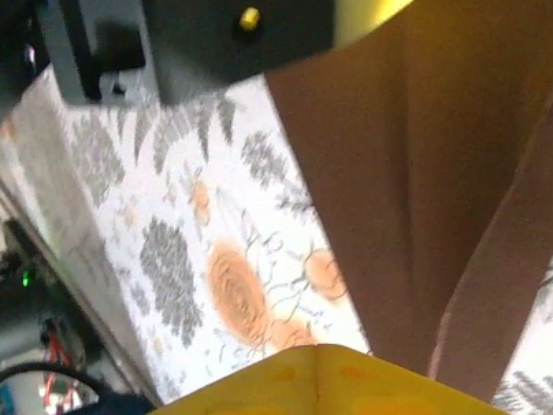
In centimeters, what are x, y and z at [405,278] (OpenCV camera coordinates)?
(3.4, 1.9, 14.1)

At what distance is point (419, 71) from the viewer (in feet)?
0.395

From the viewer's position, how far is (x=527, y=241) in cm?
11.0

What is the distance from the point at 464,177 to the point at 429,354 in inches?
1.96

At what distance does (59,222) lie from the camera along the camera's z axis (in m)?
0.393

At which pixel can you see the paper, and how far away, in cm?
(471,155), 11.6 cm

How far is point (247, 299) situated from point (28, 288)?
0.290 m

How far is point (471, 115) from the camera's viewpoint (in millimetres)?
113

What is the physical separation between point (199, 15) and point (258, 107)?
0.282ft

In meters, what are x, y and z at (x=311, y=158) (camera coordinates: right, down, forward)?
(0.011, -0.015, 0.159)

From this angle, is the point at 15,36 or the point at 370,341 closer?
the point at 15,36

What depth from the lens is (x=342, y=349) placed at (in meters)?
0.087

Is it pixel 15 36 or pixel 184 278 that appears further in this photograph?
pixel 184 278

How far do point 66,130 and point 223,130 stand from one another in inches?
7.05

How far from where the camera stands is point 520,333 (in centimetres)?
11.8

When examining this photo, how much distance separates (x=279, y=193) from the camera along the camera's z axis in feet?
0.579

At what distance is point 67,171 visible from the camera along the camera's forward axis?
35.0 centimetres

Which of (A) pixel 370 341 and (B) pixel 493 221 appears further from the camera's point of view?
(A) pixel 370 341
